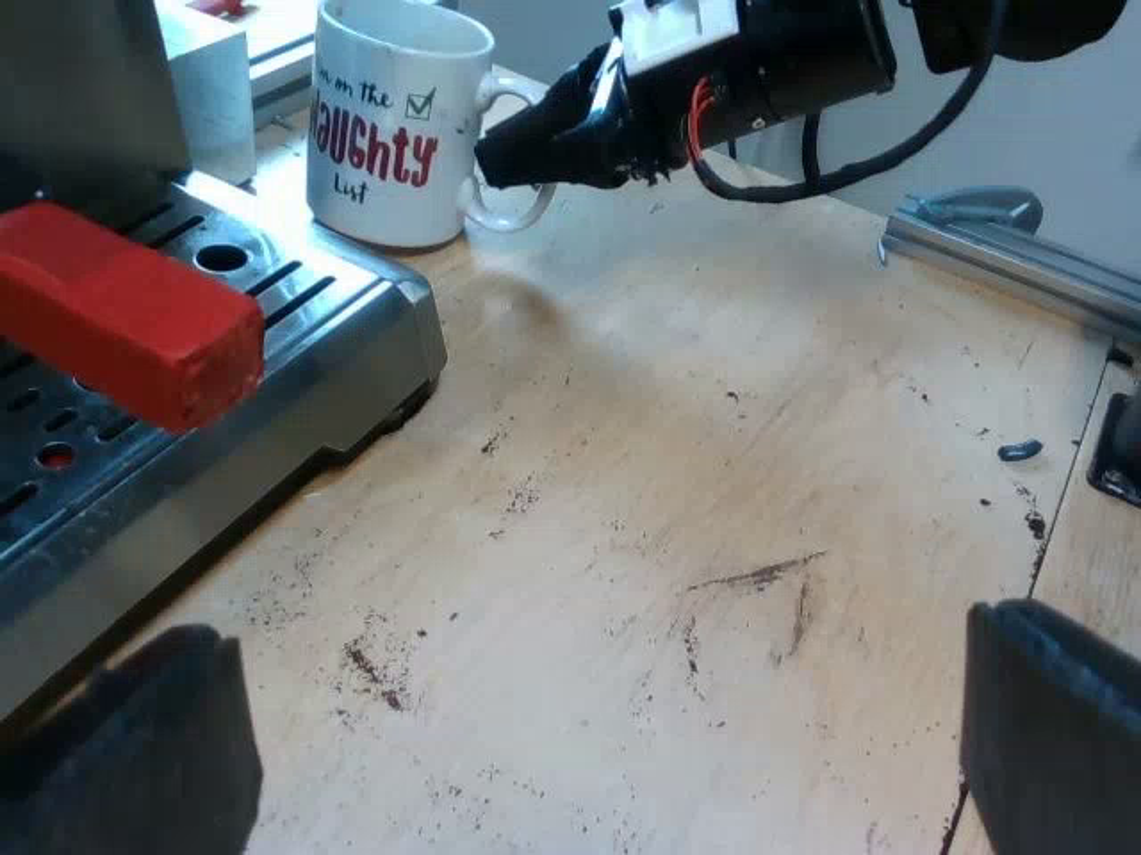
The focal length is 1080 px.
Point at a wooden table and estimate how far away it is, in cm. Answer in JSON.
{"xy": [714, 481], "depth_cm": 44.6}
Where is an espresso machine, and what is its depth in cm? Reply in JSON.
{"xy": [337, 341], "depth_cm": 38.8}
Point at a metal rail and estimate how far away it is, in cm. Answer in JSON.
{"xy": [1018, 259], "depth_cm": 58.9}
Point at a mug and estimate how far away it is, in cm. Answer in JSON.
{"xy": [384, 125], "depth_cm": 48.1}
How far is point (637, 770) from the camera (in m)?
0.340
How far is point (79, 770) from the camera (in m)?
0.086
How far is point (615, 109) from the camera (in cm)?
43.7
